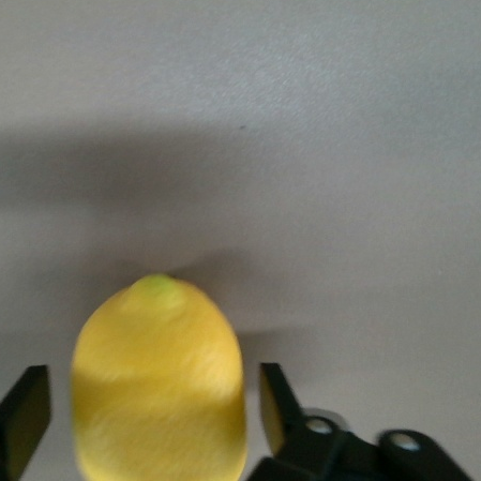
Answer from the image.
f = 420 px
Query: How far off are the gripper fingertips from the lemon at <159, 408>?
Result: Around 0.045 metres
